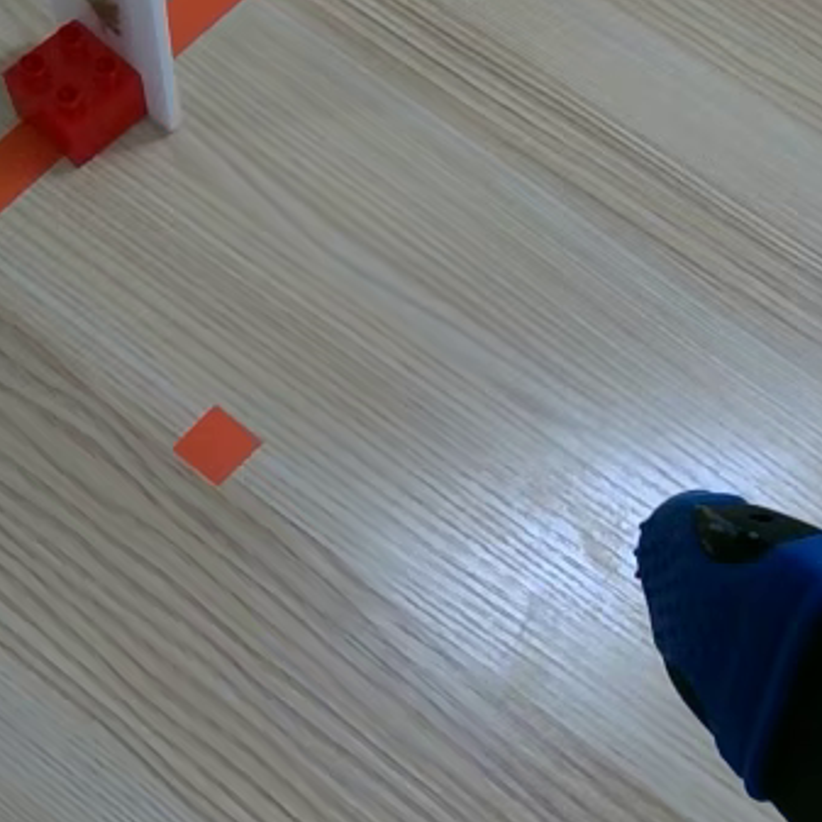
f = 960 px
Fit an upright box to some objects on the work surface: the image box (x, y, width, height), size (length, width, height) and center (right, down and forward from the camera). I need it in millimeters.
red toy brick: [5, 22, 141, 144], [37, 35, 18], [-113, -104, 324] mm

